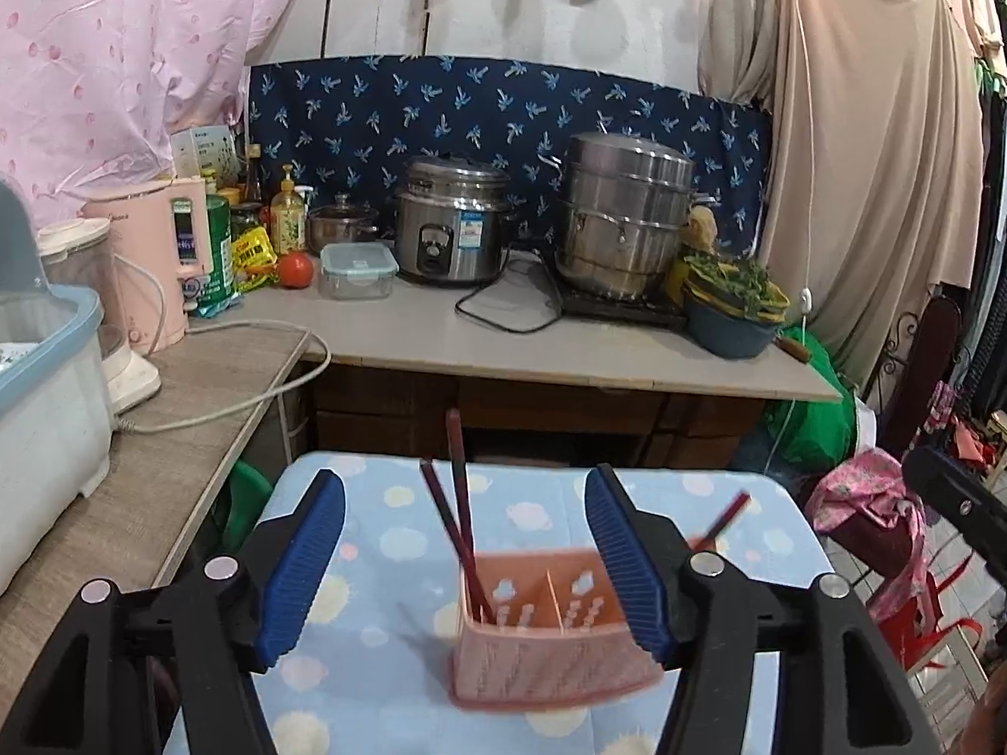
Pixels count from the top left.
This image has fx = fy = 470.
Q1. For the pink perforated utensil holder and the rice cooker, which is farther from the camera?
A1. rice cooker

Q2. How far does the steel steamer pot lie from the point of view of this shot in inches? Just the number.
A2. 32.0

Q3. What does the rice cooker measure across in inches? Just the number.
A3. 9.3

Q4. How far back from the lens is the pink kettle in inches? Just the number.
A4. 22.0

